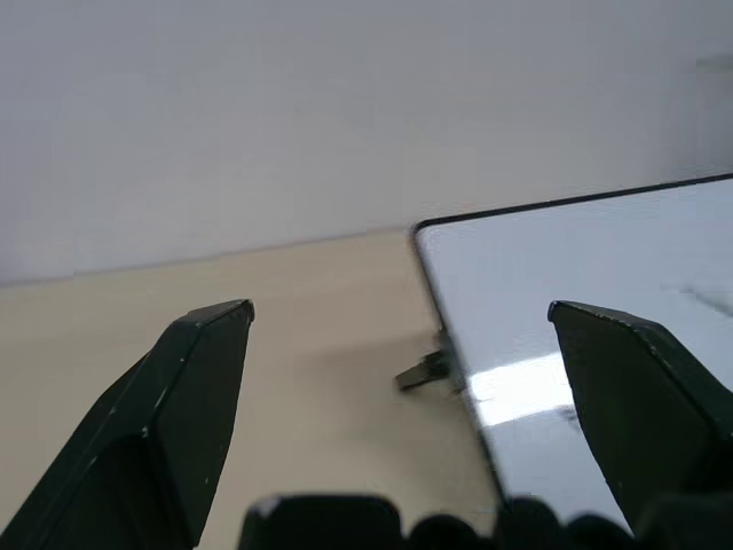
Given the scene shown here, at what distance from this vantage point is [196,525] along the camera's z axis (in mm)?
69

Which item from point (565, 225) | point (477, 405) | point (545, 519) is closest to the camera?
point (545, 519)

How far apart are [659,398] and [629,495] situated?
0.78 inches

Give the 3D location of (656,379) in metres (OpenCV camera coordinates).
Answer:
(0.045, 0.016, 0.068)

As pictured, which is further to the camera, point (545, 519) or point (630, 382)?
point (630, 382)

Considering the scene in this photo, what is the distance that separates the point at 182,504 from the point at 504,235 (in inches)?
9.88

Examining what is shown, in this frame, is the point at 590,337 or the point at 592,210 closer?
the point at 590,337

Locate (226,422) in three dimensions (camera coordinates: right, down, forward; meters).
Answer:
(-0.026, 0.027, 0.084)

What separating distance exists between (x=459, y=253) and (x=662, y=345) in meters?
0.203

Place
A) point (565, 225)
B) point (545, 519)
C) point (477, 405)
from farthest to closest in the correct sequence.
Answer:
point (565, 225), point (477, 405), point (545, 519)

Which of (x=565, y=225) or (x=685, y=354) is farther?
(x=565, y=225)

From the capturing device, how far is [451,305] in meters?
0.257

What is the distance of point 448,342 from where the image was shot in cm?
24.7

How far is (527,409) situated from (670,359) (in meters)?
0.177

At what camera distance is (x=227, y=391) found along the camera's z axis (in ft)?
0.279

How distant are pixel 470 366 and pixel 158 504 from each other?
7.80 inches

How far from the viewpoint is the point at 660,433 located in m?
0.068

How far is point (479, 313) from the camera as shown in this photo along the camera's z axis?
257 mm

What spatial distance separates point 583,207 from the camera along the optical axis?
298mm

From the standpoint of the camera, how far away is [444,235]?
0.276 meters

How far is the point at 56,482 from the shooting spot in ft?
0.178

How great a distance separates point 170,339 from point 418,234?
0.217 meters

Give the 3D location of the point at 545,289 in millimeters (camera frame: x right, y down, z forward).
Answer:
(107, 7, 267)
